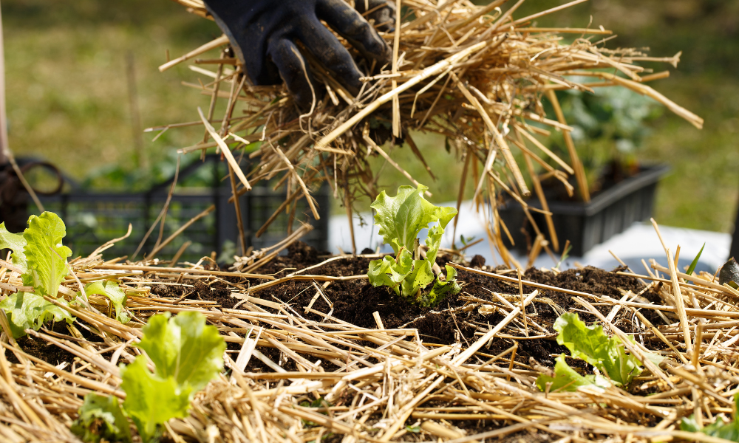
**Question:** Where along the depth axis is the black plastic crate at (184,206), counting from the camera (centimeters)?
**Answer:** Depth: 125.0 centimeters.

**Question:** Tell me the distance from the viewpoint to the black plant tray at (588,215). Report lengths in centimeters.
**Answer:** Maybe 125.1 centimeters.

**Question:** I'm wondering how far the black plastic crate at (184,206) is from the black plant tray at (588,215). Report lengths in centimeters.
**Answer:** About 73.5 centimeters.

